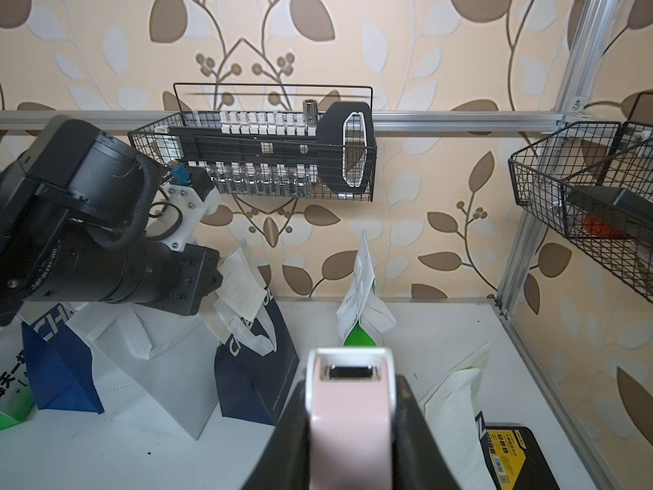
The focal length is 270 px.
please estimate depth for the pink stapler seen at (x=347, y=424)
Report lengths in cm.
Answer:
6.9
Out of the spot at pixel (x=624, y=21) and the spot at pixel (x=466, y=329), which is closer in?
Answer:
spot at pixel (x=624, y=21)
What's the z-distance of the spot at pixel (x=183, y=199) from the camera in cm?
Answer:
31.2
